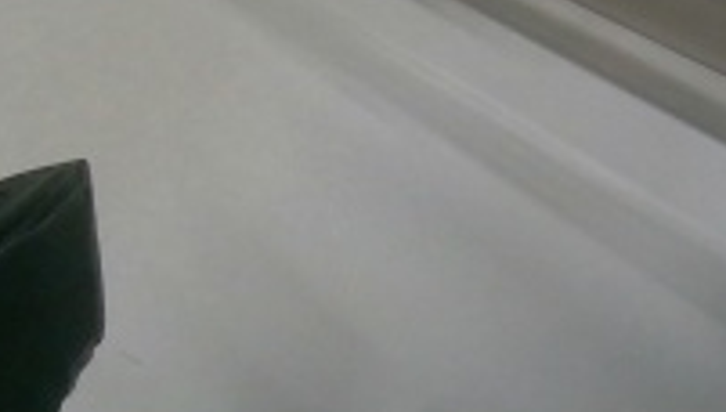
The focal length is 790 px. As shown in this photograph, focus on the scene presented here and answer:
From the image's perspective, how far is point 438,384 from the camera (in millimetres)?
154

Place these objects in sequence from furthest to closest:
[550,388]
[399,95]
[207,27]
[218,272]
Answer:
[207,27], [399,95], [218,272], [550,388]

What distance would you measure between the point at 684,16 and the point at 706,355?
6.5cm

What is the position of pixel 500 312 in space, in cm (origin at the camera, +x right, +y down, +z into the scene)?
(2.8, 2.2, 16.1)

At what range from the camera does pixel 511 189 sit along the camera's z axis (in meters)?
0.176

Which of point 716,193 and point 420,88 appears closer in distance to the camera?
point 716,193

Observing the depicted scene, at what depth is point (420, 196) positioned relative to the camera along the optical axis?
0.178 metres

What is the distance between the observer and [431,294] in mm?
165

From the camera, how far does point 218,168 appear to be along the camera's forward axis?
0.624ft

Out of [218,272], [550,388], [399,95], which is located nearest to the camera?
[550,388]

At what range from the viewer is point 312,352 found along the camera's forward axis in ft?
0.528

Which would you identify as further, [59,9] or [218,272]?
[59,9]

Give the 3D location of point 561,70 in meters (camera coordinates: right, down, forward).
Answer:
(0.050, -0.034, 0.193)

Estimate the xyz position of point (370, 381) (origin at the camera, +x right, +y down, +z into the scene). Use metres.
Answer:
(0.002, 0.034, 0.156)

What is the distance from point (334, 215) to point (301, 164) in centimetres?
1.7

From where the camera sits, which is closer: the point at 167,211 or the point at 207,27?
the point at 167,211

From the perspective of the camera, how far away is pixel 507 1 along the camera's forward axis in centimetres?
20.9

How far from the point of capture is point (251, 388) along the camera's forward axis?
0.521ft

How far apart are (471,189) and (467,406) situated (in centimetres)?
5.0

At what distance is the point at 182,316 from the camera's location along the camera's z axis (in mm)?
169

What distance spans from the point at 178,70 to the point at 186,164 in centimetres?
3.2

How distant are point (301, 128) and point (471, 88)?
4.3 cm

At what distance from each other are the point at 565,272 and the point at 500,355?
0.023 metres
